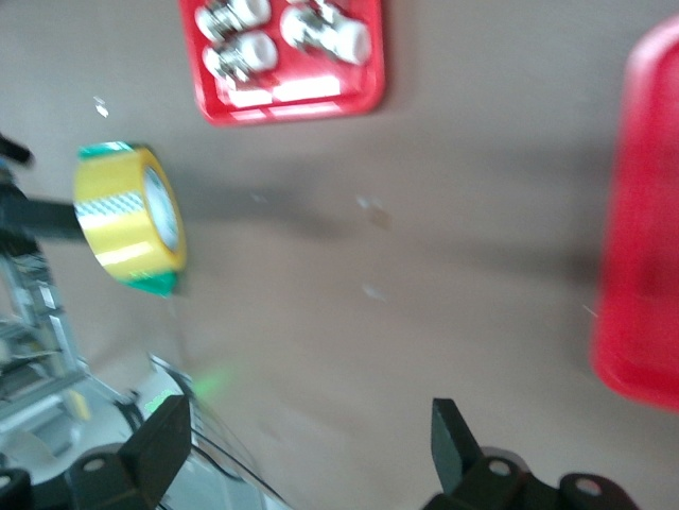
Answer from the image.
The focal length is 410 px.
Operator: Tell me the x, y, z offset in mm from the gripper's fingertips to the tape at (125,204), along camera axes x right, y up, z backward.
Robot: (-196, 110, -226)
